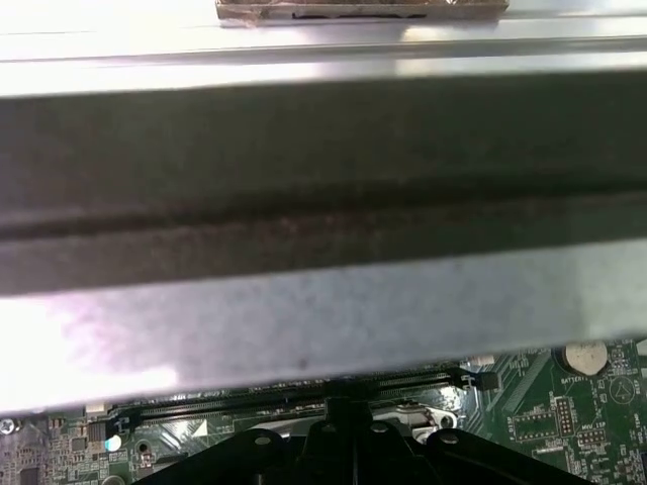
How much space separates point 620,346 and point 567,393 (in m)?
0.034

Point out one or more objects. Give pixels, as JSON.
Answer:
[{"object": "case wall", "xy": [324, 202]}]

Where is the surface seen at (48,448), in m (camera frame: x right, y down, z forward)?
(-0.110, 0.081, 0.159)

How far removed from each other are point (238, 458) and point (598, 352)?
0.556 feet

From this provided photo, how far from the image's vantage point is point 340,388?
170 millimetres

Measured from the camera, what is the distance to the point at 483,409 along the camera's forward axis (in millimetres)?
177

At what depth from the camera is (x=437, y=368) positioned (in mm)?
173

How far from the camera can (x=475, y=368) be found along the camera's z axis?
0.166 meters

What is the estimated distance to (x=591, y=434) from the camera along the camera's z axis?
18.0 cm

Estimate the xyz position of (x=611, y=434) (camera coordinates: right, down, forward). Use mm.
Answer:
(132, 86, 181)

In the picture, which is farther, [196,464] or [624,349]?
[624,349]

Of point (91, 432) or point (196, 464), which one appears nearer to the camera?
point (196, 464)

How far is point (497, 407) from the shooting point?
17.8 centimetres

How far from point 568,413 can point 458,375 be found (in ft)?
0.197

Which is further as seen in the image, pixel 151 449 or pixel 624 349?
pixel 624 349

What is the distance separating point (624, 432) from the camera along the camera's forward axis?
7.16 inches

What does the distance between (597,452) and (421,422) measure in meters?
0.086

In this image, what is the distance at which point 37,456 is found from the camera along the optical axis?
0.159m
